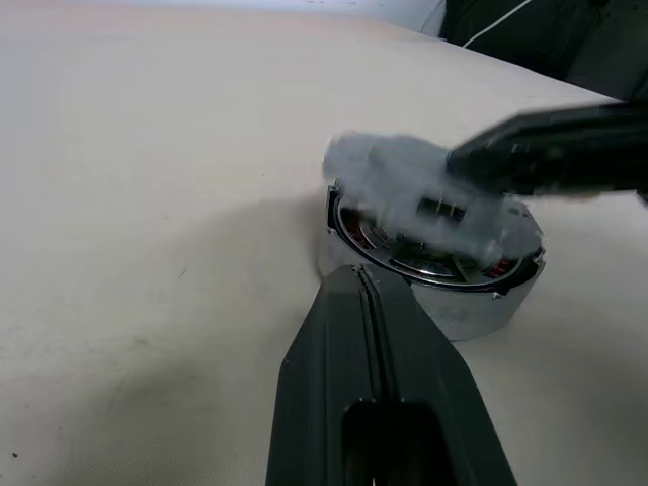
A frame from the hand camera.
Camera distance of the spoked rotor at (430, 266)?
[A] 23 centimetres
[B] 10 centimetres
[C] 15 centimetres
C
Measure the spoked rotor at (430, 266) to the motor housing at (497, 268), straight line.
[A] 3 centimetres
[B] 6 centimetres
[C] 13 centimetres
A
depth of the motor housing at (497, 268)
[A] 62 centimetres
[B] 15 centimetres
[C] 31 centimetres
B
What distance separates the spot at pixel (548, 119) from the lid at (405, 186)?
[A] 4 centimetres
[B] 5 centimetres
B
Is the spot at pixel (421, 280) or is the spot at pixel (128, 423) the farther one from the camera?
[A] the spot at pixel (421, 280)
[B] the spot at pixel (128, 423)
A
